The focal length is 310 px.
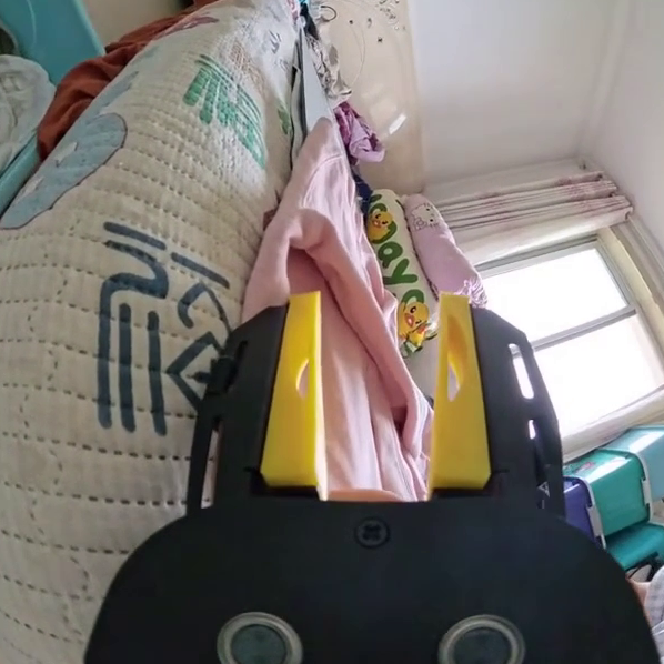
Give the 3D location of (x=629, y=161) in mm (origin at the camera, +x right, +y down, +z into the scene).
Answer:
(2606, -1446, 1643)

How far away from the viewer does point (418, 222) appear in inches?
68.76

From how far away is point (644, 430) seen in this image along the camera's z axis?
1.169m

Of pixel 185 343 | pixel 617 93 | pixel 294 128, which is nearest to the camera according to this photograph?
pixel 185 343

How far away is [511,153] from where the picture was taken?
2.242 metres

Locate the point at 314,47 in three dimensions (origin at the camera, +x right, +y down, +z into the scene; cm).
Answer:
(-12.5, -118.7, 97.5)

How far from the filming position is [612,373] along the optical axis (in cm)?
176.2

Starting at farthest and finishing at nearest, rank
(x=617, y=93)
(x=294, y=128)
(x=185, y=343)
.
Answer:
(x=617, y=93), (x=294, y=128), (x=185, y=343)

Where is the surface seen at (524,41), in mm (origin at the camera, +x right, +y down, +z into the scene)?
(1303, -2041, 1284)

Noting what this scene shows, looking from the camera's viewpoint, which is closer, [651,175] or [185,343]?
[185,343]

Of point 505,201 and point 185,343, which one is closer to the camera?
point 185,343

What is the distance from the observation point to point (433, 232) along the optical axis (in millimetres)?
1673

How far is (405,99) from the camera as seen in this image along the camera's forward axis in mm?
1767

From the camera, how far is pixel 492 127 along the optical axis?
6.593 feet

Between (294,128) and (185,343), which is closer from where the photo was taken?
(185,343)

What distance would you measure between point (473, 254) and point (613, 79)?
2.132m

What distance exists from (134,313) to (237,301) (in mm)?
56

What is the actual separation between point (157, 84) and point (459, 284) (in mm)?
1543

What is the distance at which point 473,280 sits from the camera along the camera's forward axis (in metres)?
1.490

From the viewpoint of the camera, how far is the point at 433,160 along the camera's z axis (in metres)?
2.334

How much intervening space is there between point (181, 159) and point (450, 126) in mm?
2635

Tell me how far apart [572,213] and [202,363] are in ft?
9.558

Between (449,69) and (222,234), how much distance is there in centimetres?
242.3
